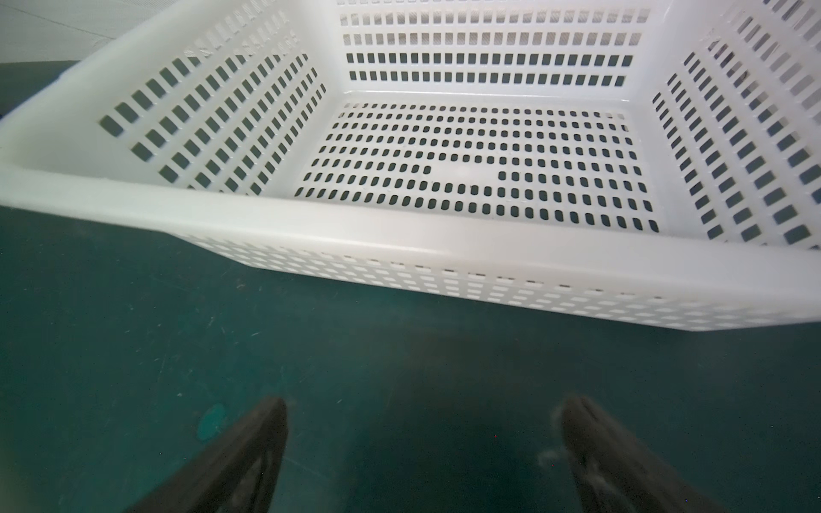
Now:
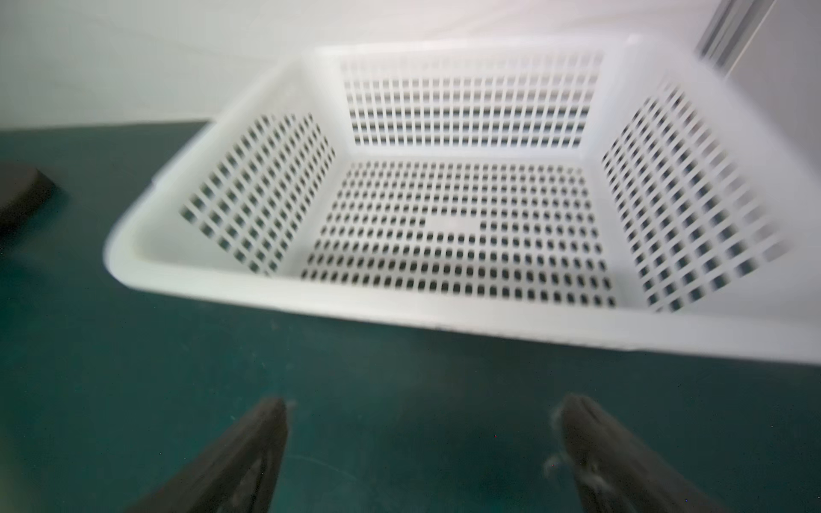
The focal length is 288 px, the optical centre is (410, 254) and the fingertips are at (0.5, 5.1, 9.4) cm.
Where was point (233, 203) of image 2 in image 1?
[182, 123]
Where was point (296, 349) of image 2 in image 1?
[265, 314]
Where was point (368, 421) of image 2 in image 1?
[350, 407]
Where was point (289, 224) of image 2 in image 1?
[263, 163]
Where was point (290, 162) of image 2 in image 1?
[265, 86]
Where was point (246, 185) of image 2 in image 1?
[202, 103]
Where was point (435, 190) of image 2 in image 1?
[444, 135]
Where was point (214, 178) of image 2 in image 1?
[154, 86]
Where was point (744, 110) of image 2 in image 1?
out of view
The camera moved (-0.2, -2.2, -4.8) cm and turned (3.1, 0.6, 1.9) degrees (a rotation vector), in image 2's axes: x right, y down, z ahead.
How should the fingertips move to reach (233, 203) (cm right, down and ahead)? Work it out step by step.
In image 1: (182, 123)
Lens distortion: small
With the camera's turn undone = (182, 123) rotated by (-3.1, -0.6, -1.9) degrees = (178, 148)
Shift in x = 178 - 233 = -55 px
Pixels from centre = 178 - 410 = -232 px
Depth = (focal length × move right - pixels from centre × move ahead) / shift = (288 × (-0.2) - (-232) × (-4.8)) / (-55) = (-57.6 - 1113.6) / (-55) = -1171.2 / (-55) = 21.3 cm
Right of the camera ≈ -13.2 cm
Down from the camera ≈ -3.5 cm
Offset = (right, down, depth) - fingertips = (-13.2, -3.5, 21.3) - (0.5, 5.1, 9.4) = (-13.7, -8.6, 11.9) cm
Between the fingers? no
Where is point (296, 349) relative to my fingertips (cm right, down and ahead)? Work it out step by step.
In image 1: (265, 314)
Lens distortion: small
With the camera's turn undone = (265, 314) rotated by (-3.1, -0.6, -1.9) degrees = (262, 336)
Shift in x = 262 - 296 = -34 px
Pixels from centre = 262 - 410 = -148 px
Depth = (focal length × move right - pixels from centre × move ahead) / shift = (288 × (-0.2) - (-148) × (-4.8)) / (-34) = (-57.6 - 710.4) / (-34) = -768 / (-34) = 22.6 cm
Right of the camera ≈ -9.0 cm
Down from the camera ≈ 7.0 cm
Offset = (right, down, depth) - fingertips = (-9.0, 7.0, 22.6) - (0.5, 5.1, 9.4) = (-9.5, 1.9, 13.2) cm
Between the fingers? no
